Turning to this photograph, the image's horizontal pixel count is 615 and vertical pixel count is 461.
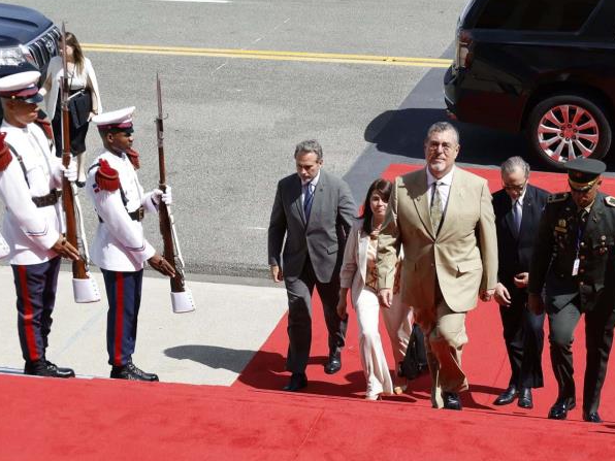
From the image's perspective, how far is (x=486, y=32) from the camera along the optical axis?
40.3 feet

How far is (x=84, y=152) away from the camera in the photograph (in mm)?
11909

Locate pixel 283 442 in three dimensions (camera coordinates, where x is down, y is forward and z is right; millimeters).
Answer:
(949, 5317, -108)

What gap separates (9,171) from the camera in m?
6.51

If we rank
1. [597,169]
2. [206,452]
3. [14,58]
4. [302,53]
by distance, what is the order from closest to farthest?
[206,452] → [597,169] → [14,58] → [302,53]

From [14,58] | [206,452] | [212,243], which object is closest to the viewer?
[206,452]

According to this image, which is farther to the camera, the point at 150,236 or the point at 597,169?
the point at 150,236

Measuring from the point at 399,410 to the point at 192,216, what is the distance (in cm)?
593

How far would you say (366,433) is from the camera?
5368 mm

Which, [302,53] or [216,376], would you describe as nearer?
[216,376]

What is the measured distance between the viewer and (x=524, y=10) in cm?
1214

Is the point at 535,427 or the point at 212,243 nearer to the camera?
the point at 535,427

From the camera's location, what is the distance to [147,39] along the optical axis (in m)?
18.3

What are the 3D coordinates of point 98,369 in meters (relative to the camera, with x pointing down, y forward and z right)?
(0.99, 8.44, -1.48)

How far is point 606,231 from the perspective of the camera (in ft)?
22.8

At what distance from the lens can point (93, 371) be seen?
27.5 feet

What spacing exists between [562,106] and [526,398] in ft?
16.3

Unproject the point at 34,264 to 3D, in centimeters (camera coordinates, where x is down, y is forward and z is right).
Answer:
(20, 683, -157)

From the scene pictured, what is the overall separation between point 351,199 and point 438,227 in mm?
1285

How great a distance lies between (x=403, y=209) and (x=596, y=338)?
1422 mm

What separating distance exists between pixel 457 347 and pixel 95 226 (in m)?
4.94

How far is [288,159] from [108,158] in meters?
6.06

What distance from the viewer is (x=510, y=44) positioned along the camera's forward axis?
12.1m
